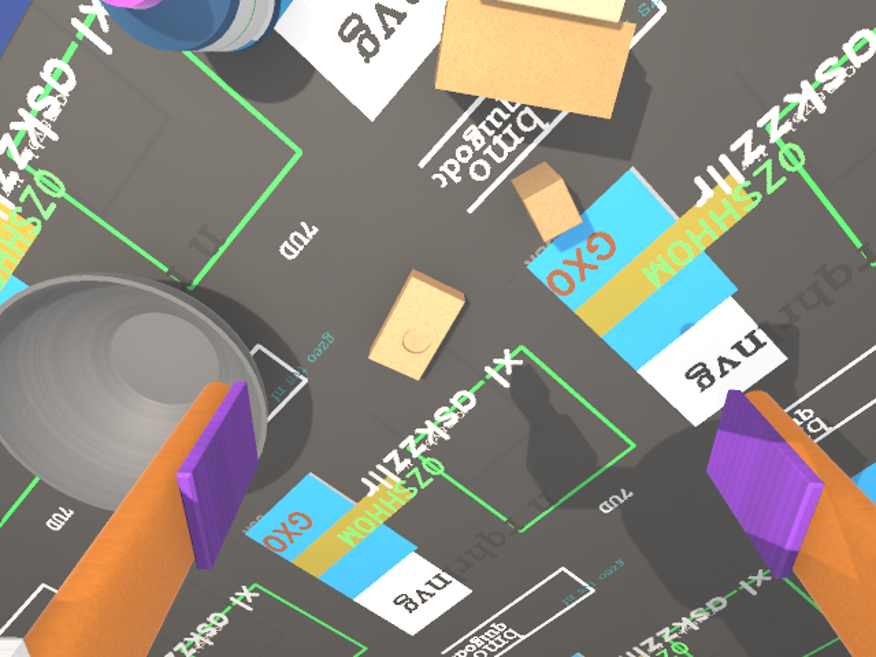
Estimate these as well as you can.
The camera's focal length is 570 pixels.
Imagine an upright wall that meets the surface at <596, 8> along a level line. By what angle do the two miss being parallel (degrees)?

79

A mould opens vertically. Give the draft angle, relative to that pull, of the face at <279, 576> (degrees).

90

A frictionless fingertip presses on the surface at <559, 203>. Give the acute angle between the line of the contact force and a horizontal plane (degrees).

90

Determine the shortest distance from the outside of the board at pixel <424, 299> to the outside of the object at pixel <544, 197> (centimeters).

6.8

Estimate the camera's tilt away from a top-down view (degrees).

26

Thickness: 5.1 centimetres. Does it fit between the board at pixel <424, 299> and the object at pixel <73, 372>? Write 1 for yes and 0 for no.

1

